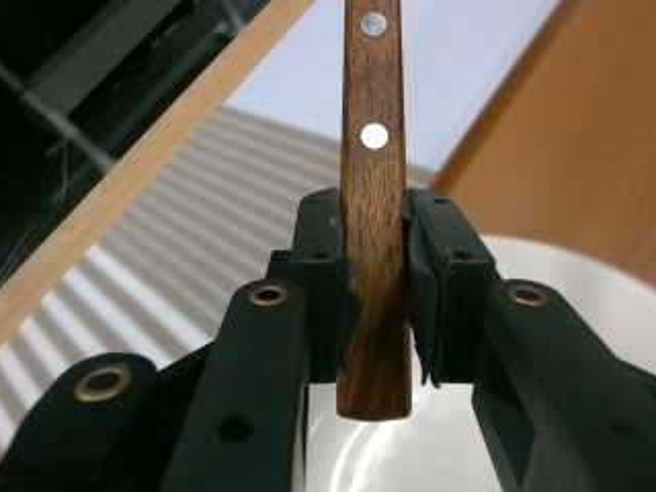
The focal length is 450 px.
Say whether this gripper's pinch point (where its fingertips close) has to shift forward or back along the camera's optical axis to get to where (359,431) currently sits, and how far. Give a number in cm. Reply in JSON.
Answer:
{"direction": "forward", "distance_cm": 8.5}

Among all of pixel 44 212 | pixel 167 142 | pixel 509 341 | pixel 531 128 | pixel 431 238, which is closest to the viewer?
pixel 509 341

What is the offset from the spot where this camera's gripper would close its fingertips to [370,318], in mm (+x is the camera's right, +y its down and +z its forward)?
(1, 21, -9)

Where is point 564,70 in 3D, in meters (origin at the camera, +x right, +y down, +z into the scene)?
(0.140, -0.104, 0.257)

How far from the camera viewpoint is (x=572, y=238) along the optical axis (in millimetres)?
202

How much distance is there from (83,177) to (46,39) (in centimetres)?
46.3

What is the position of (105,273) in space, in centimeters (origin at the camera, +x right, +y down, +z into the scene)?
(-16.1, 2.0, 32.8)

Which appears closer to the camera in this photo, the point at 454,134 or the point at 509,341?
the point at 509,341

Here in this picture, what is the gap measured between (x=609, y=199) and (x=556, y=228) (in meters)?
0.028

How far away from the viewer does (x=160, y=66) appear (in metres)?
2.001

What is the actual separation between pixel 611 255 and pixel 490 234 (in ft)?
0.175

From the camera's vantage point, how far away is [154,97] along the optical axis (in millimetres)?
1852

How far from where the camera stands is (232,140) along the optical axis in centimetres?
35.4

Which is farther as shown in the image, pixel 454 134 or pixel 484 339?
pixel 454 134

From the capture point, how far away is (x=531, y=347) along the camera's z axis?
0.062m

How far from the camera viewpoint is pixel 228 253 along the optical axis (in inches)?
11.40

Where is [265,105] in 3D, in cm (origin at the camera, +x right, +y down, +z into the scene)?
(-5.0, -11.4, 36.2)

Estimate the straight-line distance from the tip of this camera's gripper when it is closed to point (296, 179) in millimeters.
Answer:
201

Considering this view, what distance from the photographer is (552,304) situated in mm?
72

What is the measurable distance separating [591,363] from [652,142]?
208 mm

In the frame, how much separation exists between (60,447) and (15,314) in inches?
15.28

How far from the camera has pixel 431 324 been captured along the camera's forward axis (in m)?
0.084

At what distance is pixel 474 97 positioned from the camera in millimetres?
279

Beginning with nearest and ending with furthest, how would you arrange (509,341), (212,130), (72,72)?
(509,341)
(212,130)
(72,72)

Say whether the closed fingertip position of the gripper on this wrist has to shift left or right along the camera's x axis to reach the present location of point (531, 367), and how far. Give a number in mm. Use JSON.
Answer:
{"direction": "right", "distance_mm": 19}

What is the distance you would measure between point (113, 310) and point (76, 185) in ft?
5.237

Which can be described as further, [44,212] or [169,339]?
[44,212]
